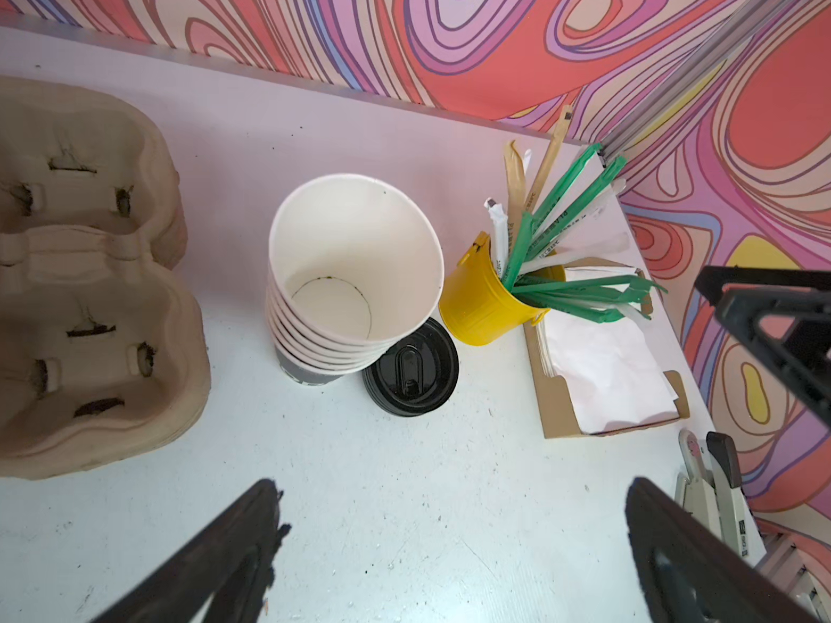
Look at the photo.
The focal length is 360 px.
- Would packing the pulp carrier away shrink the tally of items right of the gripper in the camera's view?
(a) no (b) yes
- a
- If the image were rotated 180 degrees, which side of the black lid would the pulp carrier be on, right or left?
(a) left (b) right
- b
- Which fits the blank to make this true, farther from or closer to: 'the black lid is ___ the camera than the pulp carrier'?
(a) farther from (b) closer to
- a
